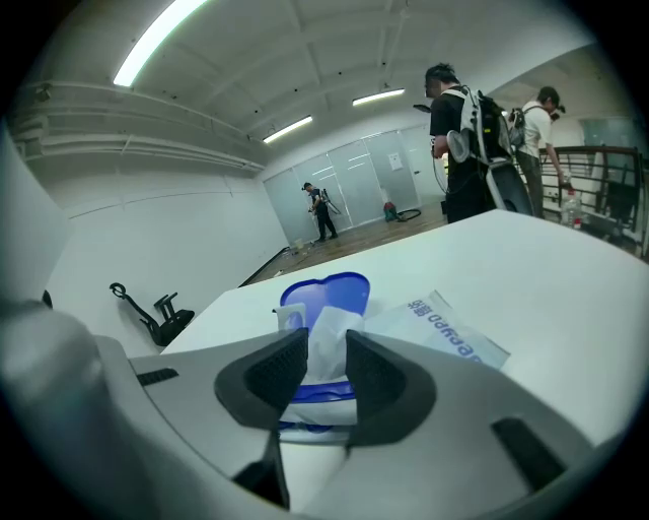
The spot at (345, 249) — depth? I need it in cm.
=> 277.4 centimeters
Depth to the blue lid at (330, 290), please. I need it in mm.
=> 182 millimeters
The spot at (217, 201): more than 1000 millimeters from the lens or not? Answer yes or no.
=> yes
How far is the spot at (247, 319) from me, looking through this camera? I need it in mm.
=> 272 millimeters
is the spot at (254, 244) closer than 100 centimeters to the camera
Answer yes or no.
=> no
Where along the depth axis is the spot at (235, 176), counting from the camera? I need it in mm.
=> 3315 millimeters
